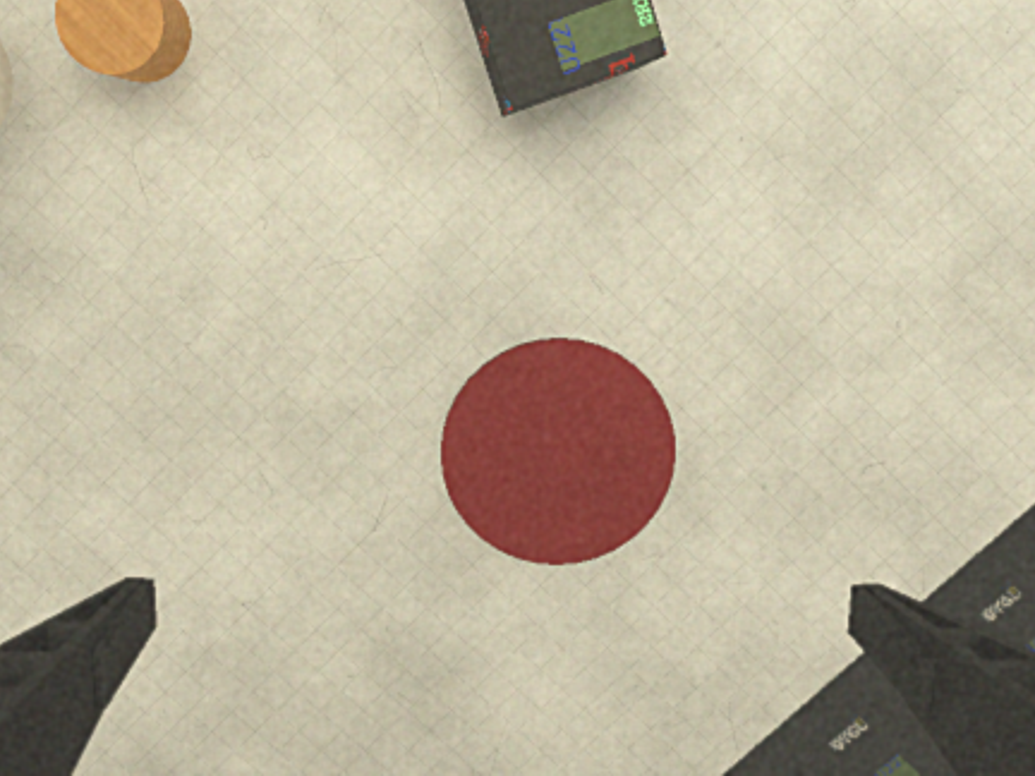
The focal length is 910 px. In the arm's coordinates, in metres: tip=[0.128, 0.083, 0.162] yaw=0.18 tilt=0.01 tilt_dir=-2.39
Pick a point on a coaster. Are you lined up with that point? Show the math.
Coaster: at (557, 451)
Spot straight below the gripper: (469, 334)
Gap right in the image ≈ 0.036 m
Gap up in the image ≈ -0.047 m
Image right, in the arm's axes = (cos(yaw), sin(yaw)) = (cos(0.18), sin(0.18)) = (0.984, 0.179)
Image up, in the arm's axes = (-sin(yaw), cos(yaw)) = (-0.179, 0.984)
Move = gap right · image right + gap up · image up = 0.036 · (0.984, 0.179) + (-0.047) · (-0.179, 0.984) = (0.044, -0.040) m
Target = tip + move = (0.128, 0.083) + (0.044, -0.040) = (0.172, 0.043) m
Distance to move = √(0.044² + (-0.040)²) = 0.059 m
Lined up (within 0.02 m)? 0.059 ≥ 0.02, so no
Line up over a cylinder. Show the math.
Cylinder: at (123, 22)
Spot straight below the gripper: (469, 334)
Gap right in the image ≈ -0.122 m
Gap up in the image ≈ 0.117 m
Image right, in the arm's axes = (cos(yaw), sin(yaw)) = (cos(0.18), sin(0.18)) = (0.984, 0.179)
Image up, in the arm's axes = (-sin(yaw), cos(yaw)) = (-0.179, 0.984)
Move = gap right · image right + gap up · image up = -0.122 · (0.984, 0.179) + 0.117 · (-0.179, 0.984) = (-0.141, 0.093) m
Target = tip + move = (0.128, 0.083) + (-0.141, 0.093) = (-0.013, 0.176) m
Distance to move = √((-0.141)² + 0.093²) = 0.169 m
Lined up to begin with (within 0.02 m)? 0.169 ≥ 0.02, so no
